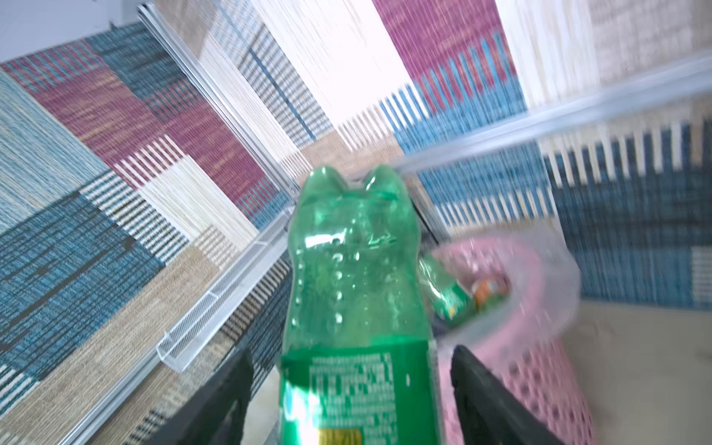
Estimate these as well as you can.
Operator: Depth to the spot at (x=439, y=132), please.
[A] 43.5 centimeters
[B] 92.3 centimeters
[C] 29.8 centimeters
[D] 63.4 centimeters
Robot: [A]
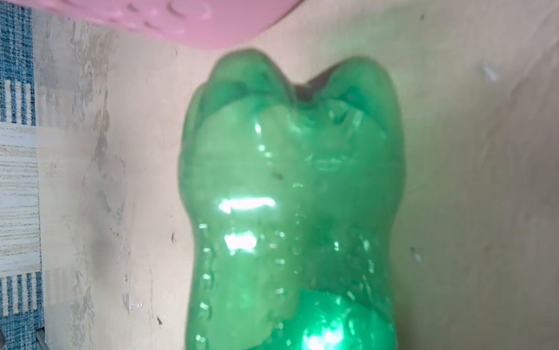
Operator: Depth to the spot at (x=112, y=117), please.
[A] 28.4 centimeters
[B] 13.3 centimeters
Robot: [A]
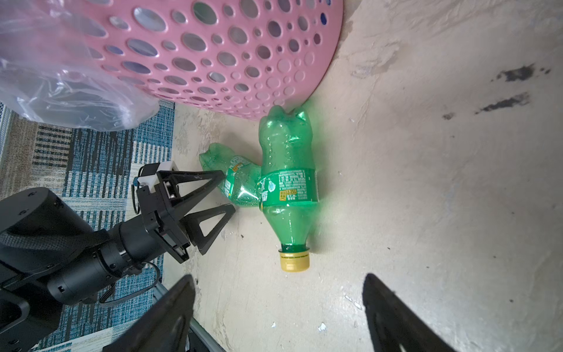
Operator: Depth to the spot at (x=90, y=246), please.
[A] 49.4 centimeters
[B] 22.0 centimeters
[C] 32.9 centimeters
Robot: [B]
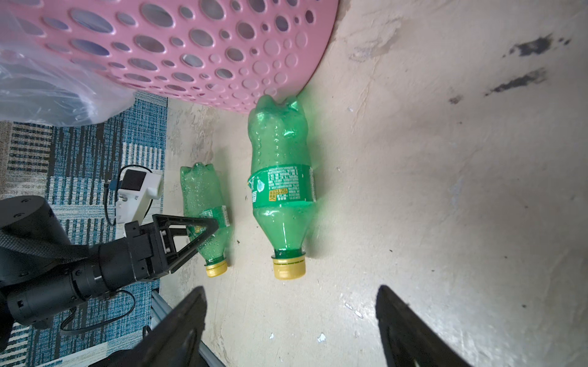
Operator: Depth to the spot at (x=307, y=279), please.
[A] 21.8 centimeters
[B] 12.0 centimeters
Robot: [A]
